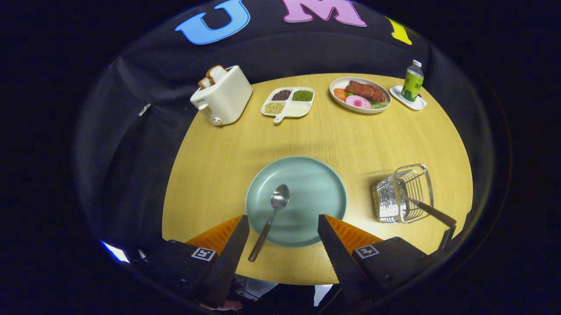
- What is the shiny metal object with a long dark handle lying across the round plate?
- It is a spoon.
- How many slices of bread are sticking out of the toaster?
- Two slices
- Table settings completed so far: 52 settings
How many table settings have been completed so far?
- 52 settings
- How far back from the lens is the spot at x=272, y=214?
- Roughly 27.4 cm.
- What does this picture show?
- A gripper is held over a light wooden table set with a plate, a spoon, a toaster, dishes of food, a bottle and a wire basket.
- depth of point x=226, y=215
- Roughly 30.7 cm.
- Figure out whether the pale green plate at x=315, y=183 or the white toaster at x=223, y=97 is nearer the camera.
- The pale green plate.
